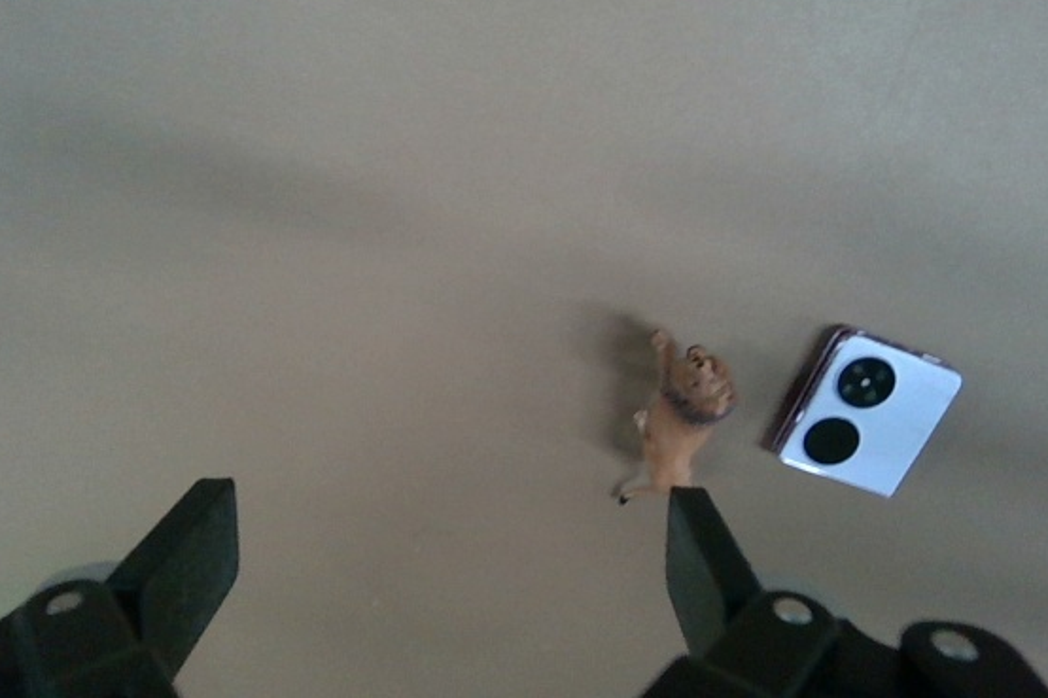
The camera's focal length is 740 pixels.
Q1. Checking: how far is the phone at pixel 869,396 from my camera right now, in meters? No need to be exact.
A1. about 0.40 m

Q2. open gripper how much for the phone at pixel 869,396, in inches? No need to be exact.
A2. about 3 in

